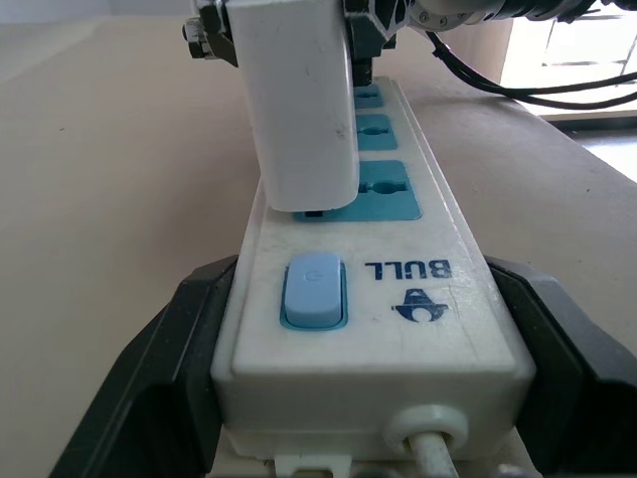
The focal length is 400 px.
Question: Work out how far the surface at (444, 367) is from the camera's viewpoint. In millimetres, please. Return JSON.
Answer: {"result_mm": 66}

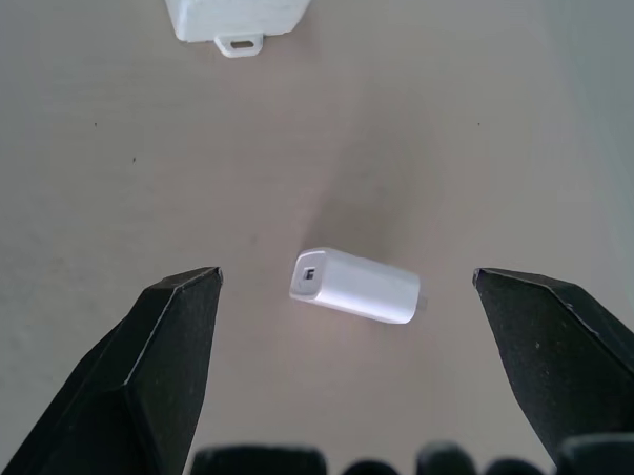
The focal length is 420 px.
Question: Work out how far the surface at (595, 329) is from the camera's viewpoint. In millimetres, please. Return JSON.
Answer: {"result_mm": 65}

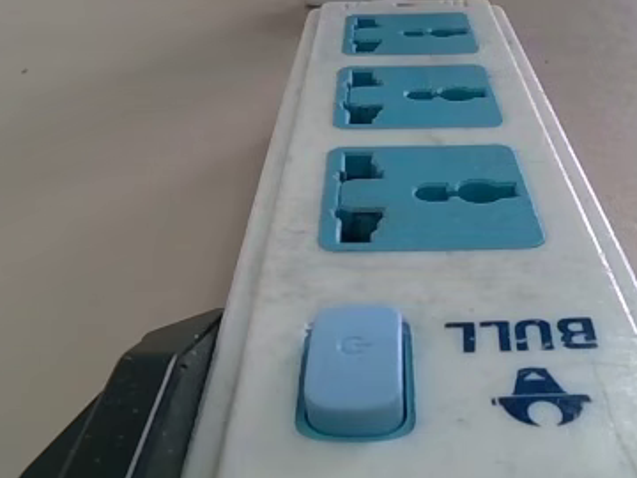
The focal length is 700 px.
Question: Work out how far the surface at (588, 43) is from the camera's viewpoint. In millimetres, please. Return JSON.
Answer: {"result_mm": 263}

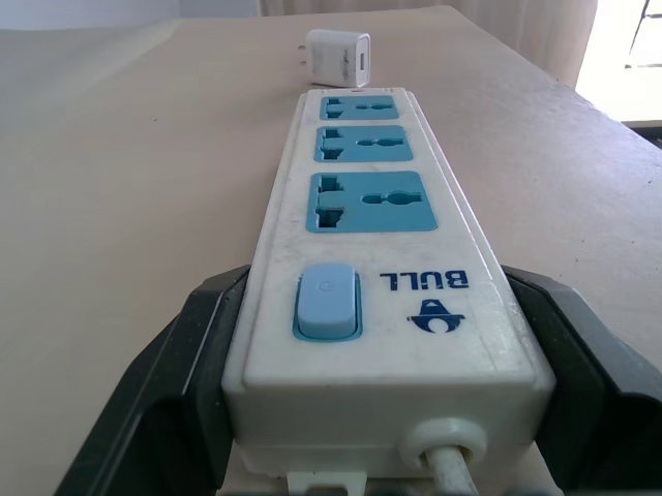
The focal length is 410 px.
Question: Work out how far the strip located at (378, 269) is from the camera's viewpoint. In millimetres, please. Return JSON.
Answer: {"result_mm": 86}

